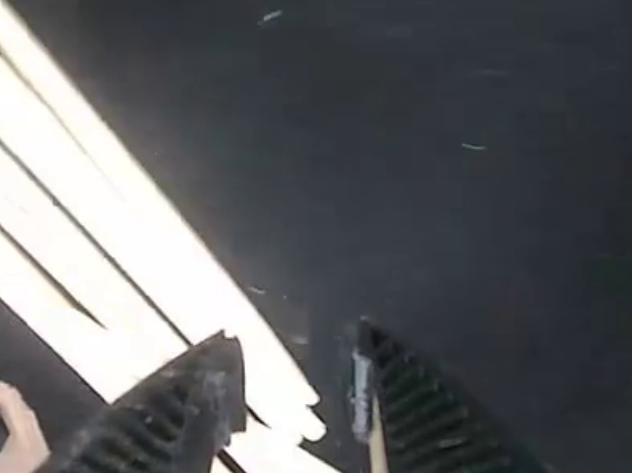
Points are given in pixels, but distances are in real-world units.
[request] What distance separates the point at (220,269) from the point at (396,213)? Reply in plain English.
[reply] The Euclidean distance from the point at (220,269) to the point at (396,213) measures 4.3 centimetres.
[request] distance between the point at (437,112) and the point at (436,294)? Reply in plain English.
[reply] The 3D distance between the point at (437,112) and the point at (436,294) comes to 4.5 centimetres.
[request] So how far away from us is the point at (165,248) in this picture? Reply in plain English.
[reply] From where the picture was taken, the point at (165,248) is about 16.6 centimetres away.
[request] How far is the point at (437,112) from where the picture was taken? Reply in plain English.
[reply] In this image, the depth of the point at (437,112) is roughly 15.6 centimetres.
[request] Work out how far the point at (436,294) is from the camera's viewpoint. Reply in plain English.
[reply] The estimated depth of the point at (436,294) from the camera is 17.5 centimetres.
